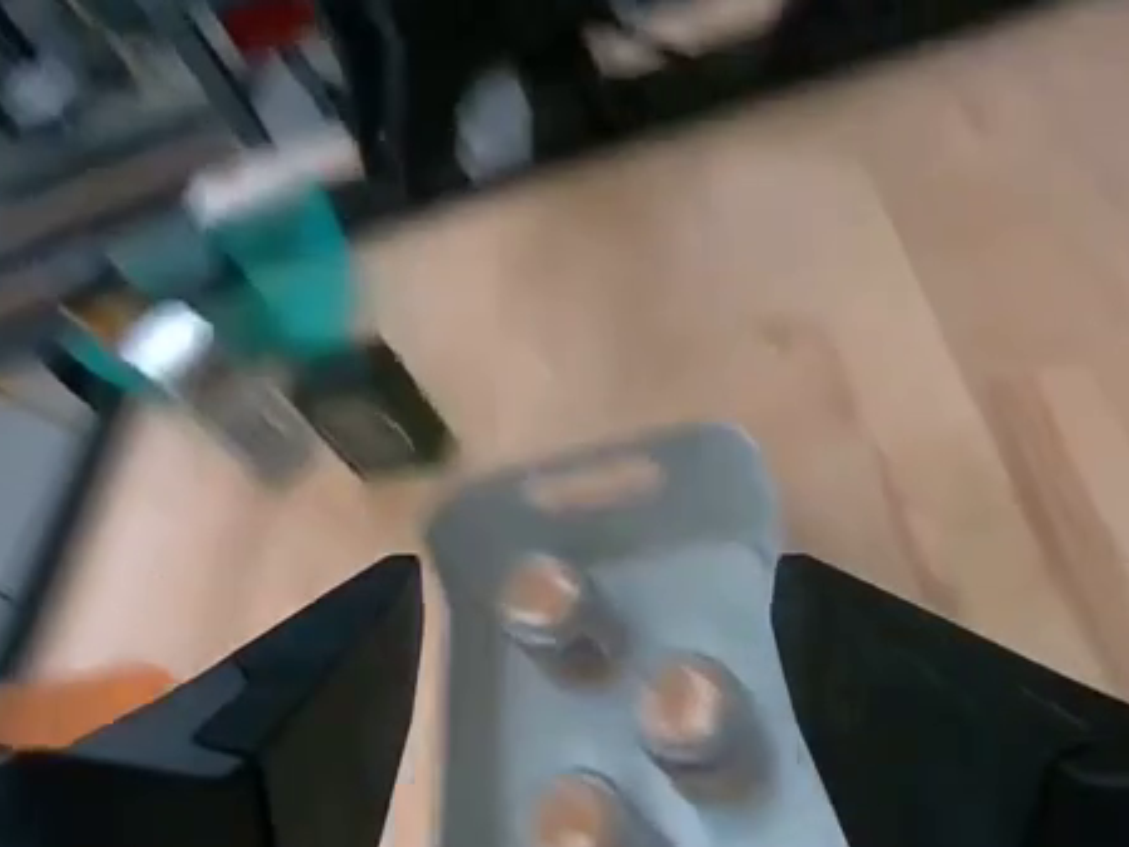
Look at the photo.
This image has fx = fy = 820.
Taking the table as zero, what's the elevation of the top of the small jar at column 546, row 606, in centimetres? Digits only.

6.4

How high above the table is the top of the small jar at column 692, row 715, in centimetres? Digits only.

6.0

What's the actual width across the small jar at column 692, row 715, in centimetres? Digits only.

3.6

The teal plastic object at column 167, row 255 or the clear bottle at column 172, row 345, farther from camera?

teal plastic object

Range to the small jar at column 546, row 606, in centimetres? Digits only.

30.7

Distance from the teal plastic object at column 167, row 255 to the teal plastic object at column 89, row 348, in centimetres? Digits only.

8.4

